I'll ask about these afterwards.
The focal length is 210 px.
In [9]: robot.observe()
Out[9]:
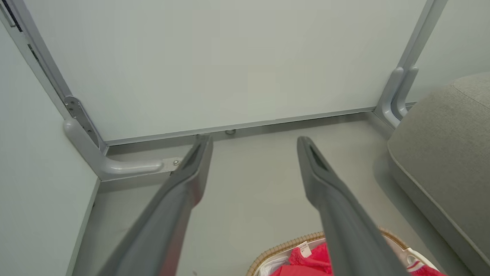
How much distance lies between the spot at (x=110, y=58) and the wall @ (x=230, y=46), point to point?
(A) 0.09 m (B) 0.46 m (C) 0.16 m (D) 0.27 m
D
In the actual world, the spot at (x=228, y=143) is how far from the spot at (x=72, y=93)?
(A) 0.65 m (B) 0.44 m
B
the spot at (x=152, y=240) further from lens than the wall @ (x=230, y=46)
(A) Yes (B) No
B
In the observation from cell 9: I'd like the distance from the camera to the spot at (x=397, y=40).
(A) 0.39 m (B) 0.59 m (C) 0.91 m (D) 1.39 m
B
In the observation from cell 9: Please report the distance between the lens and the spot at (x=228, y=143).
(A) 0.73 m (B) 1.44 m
A
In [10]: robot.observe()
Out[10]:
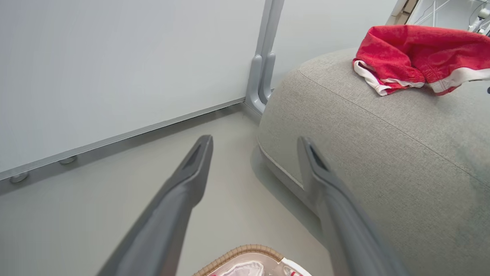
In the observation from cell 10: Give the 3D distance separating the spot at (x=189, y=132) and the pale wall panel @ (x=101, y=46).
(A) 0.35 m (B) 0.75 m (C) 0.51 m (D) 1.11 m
A
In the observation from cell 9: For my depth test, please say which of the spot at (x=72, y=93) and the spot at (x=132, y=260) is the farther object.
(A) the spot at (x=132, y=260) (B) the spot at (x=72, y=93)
B
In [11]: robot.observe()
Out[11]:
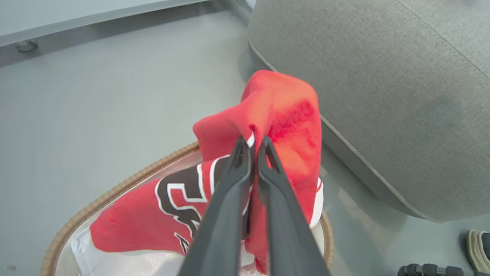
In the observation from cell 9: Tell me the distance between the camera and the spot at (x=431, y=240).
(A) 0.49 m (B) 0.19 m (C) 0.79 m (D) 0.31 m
A
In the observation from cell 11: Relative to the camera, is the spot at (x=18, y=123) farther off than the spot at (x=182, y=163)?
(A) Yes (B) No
A
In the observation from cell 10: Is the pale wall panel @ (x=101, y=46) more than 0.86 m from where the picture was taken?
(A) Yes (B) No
B
